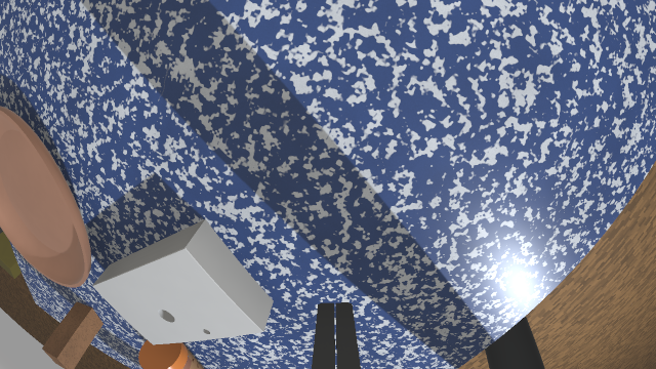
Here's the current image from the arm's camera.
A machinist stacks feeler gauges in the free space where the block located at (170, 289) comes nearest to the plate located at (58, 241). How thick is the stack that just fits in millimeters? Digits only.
11
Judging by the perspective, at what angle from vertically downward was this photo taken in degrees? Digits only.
29
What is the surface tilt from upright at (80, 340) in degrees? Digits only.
0
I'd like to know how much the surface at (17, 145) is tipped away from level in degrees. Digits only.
0
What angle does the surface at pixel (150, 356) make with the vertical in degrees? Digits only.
0
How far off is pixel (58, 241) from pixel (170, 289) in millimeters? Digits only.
180
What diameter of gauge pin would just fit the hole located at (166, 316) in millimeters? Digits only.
16
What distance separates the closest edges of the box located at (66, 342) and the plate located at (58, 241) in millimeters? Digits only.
66
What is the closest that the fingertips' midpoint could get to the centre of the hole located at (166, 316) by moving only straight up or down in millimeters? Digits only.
171
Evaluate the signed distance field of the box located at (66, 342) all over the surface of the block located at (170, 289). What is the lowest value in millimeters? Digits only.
127
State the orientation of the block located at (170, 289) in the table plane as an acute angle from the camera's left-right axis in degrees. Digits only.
28
